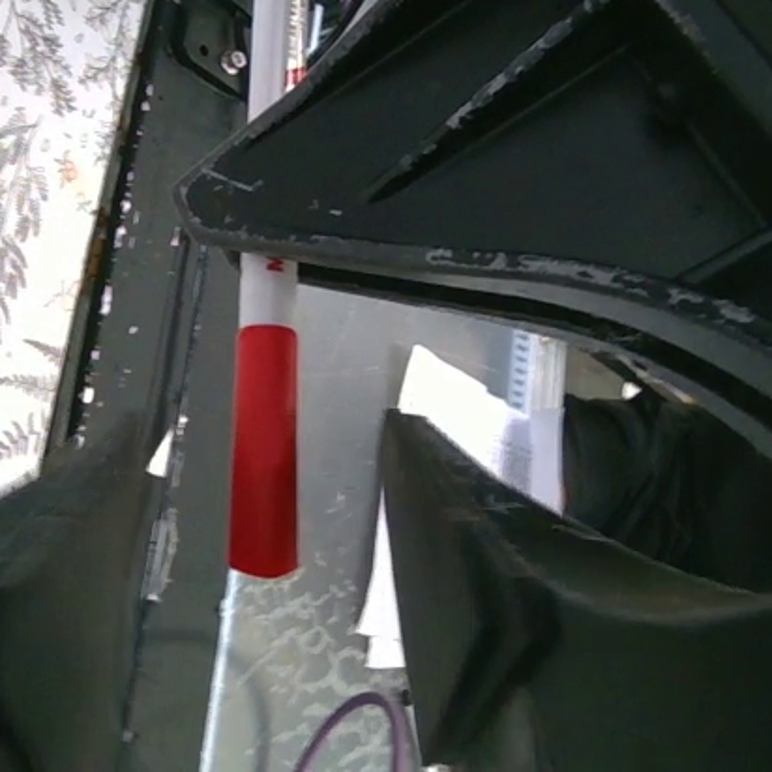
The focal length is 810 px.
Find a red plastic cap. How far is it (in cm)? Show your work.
Location: (263, 508)
Edges: (263, 326), (263, 576)
Apparent size = 576 − 326 = 250 px
Physical size ≈ 4.1 cm
Depth = focal length × physical size ÷ apparent size = 810 × 4.1 ÷ 250 = 13.3 cm
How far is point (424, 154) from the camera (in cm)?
12.1
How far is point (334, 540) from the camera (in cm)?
54.2
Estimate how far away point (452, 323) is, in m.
0.674
